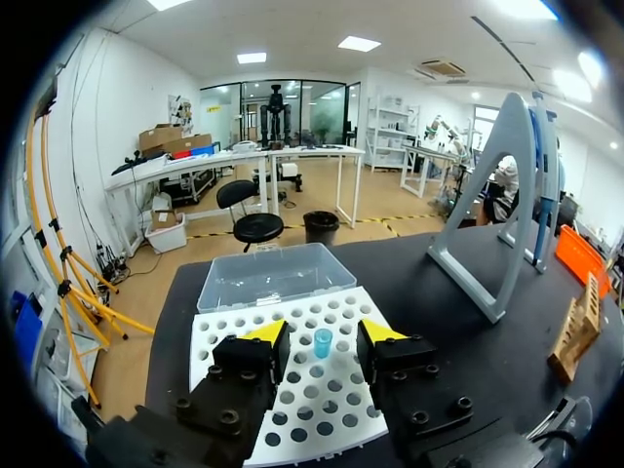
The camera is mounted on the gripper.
<question>what depth is pixel (x=174, y=364) at
Report lengths in metres.</question>
<answer>0.13</answer>
<question>In the actual world, pixel (x=326, y=228) is how far from pixel (x=174, y=364)? Report lengths in metres.</question>
<answer>1.34</answer>
<question>What's the distance to pixel (x=192, y=221) from the camera position? Report lengths in metres.</question>
<answer>1.98</answer>
<question>Q: distance between pixel (x=227, y=219) and pixel (x=301, y=108)? Report lengths in metres.</question>
<answer>4.23</answer>
<question>More than 2 m between the camera and pixel (x=326, y=228)?</question>
<answer>no</answer>
<question>Estimate the camera's range to pixel (x=227, y=219). Report lengths in metres.</question>
<answer>2.04</answer>
